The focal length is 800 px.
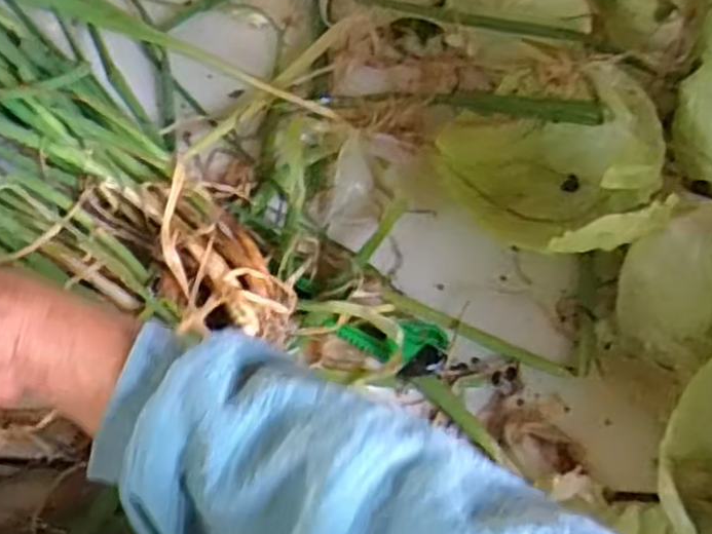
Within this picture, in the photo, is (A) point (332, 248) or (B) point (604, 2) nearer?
(A) point (332, 248)

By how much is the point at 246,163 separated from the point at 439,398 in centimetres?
19.3

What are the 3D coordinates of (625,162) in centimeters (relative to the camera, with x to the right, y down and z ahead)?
(14.1, -5.4, 45.9)

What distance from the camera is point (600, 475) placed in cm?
48.3

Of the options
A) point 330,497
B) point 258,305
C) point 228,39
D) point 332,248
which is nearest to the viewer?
point 330,497

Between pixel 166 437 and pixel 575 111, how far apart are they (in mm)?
359

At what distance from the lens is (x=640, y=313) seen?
0.491 meters

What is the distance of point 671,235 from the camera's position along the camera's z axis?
0.487m

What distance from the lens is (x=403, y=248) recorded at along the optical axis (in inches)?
20.48

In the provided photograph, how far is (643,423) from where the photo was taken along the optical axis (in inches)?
19.38

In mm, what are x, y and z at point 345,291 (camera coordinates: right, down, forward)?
(-7, 15, 479)

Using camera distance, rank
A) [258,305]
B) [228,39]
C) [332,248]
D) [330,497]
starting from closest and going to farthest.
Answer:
[330,497]
[258,305]
[332,248]
[228,39]

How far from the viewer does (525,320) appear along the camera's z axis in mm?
509

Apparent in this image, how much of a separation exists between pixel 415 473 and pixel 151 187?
265 mm

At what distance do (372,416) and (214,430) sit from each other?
2.07 inches

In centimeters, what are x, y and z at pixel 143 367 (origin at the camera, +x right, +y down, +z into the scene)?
(-7.4, 3.5, 26.8)

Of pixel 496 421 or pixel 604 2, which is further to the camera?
pixel 604 2

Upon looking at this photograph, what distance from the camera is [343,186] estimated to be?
1.680 feet

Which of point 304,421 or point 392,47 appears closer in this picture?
point 304,421

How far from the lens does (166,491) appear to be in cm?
26.3

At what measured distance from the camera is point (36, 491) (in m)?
0.427

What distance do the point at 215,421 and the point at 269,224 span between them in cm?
26.0

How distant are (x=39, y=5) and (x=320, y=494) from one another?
1.407 feet
